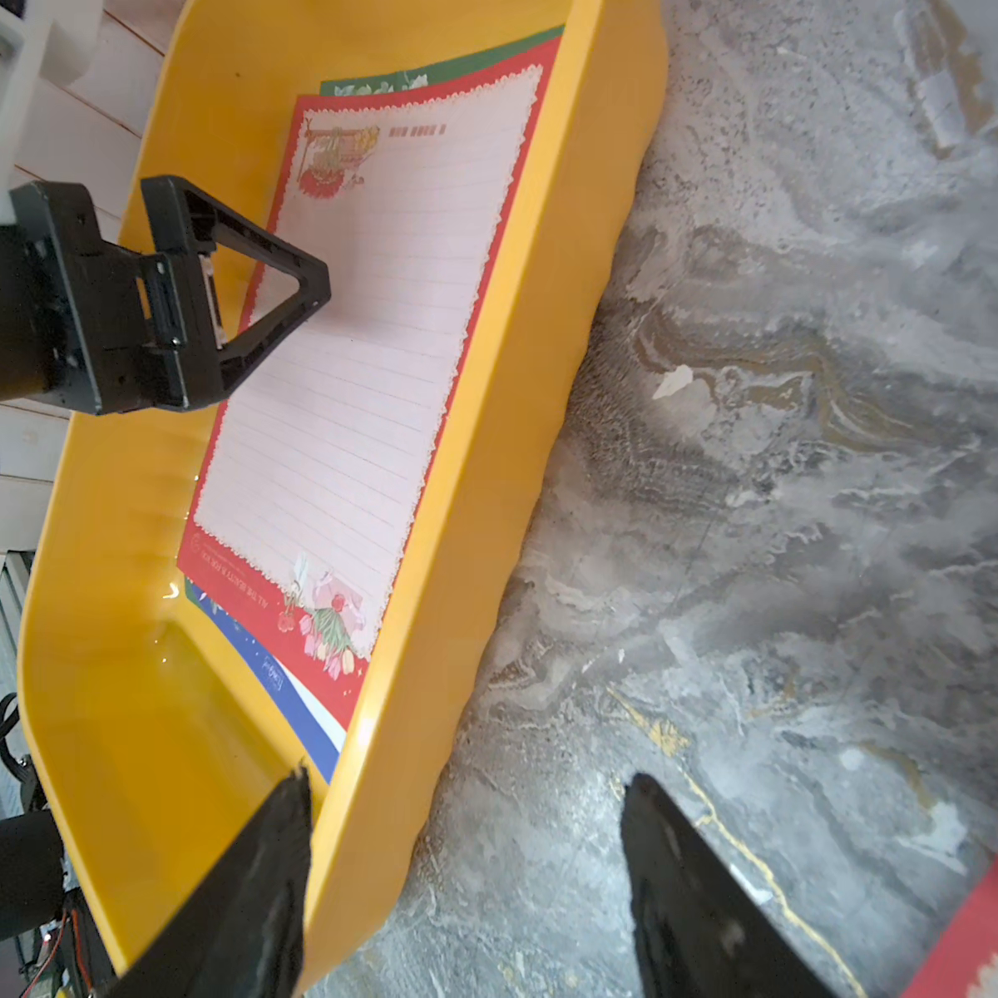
How far should I advance the hand so its fingertips are level with the paper located at column 403, row 168 in cm?

approx. 21.2cm

How far does the hand have to reach forward to get level with the yellow storage box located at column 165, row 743 in cm?

approx. 12.7cm

Find the left/right offset of the yellow storage box relative to the tips of the gripper. Answer in cm.

14.8cm left

The gripper should point straight at the paper located at column 403, row 168. How far must it move in each in-plane direction in cm?

3.1cm left and 9.7cm up

